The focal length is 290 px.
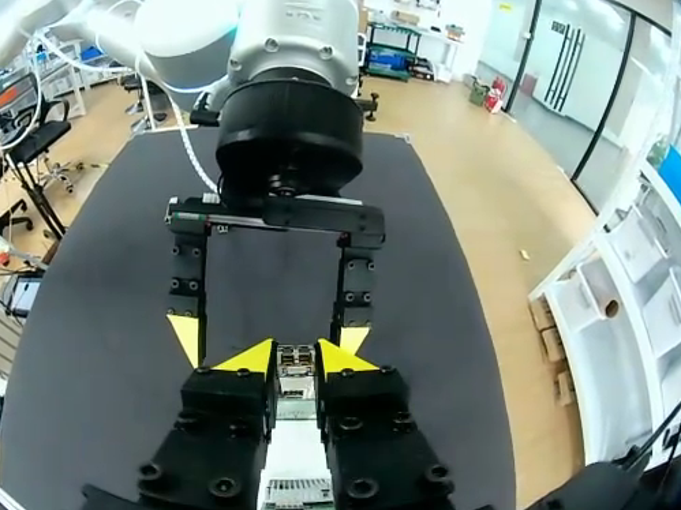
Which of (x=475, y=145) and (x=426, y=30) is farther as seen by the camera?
(x=426, y=30)

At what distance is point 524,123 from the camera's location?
10.191 ft

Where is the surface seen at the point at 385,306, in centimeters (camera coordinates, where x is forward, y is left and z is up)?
(36.1, -5.8, -6.5)

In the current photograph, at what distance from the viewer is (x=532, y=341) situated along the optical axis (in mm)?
1181

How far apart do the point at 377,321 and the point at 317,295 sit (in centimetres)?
8.1

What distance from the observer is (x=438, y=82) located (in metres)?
3.449

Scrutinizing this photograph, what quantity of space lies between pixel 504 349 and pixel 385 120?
2.022 meters

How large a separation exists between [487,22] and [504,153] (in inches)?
106.69

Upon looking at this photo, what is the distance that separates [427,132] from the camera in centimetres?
229.2

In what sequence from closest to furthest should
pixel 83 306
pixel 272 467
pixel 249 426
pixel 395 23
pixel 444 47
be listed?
pixel 249 426
pixel 272 467
pixel 83 306
pixel 395 23
pixel 444 47

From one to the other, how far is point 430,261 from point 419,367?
0.538 feet

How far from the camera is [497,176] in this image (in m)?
2.049

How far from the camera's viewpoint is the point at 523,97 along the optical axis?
10.008 feet

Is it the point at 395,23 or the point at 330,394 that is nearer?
the point at 330,394

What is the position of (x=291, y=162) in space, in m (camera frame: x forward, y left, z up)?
(0.114, 0.020, 0.038)

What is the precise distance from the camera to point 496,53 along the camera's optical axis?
3.150 meters

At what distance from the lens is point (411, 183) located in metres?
0.525

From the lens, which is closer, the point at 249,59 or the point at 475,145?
the point at 249,59

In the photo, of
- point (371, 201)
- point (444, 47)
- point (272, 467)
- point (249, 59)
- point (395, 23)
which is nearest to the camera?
point (249, 59)

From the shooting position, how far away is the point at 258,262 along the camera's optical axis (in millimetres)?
372

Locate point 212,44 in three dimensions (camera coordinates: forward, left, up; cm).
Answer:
(17.6, 10.2, 17.7)

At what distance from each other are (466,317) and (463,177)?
1.855 m

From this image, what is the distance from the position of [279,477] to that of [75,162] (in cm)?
266.2
